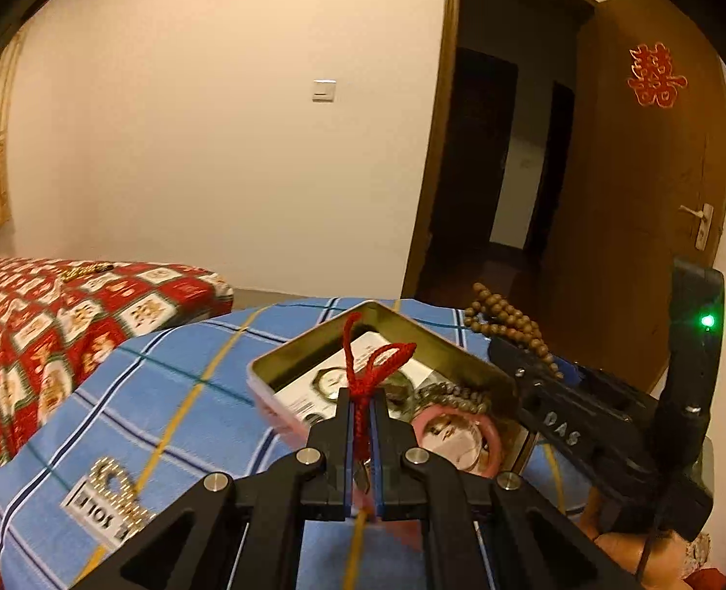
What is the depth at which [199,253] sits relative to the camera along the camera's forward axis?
4.360 feet

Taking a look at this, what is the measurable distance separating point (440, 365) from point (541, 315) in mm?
1497

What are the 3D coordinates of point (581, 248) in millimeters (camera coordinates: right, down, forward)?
(1014, -239, 1110)

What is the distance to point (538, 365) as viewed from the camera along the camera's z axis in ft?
0.47

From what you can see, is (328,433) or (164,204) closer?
(328,433)

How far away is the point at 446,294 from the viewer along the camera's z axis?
1942mm

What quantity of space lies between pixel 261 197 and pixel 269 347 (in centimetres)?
109.9

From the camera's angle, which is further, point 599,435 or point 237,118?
point 237,118

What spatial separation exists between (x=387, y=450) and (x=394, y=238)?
1.26 metres

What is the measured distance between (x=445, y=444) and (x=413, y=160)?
1.15 meters

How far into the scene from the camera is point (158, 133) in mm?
1028

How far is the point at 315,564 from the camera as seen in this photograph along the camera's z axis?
12.1cm

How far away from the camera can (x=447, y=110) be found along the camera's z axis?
1.01 meters

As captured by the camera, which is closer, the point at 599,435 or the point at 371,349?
the point at 599,435

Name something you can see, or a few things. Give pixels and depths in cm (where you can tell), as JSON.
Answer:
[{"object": "label card", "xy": [94, 513]}, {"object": "blue plaid cushion", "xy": [170, 374], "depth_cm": 22.7}, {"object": "open metal tin", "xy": [306, 347], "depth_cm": 25.9}, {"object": "dark bead bracelet", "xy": [457, 396]}, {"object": "red knotted cord", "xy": [372, 364]}, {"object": "pink bangle", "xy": [493, 435]}]

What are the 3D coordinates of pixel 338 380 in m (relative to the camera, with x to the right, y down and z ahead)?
(-0.022, 0.076, 0.257)

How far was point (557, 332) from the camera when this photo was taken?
4.156ft

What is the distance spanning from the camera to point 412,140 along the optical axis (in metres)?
1.09
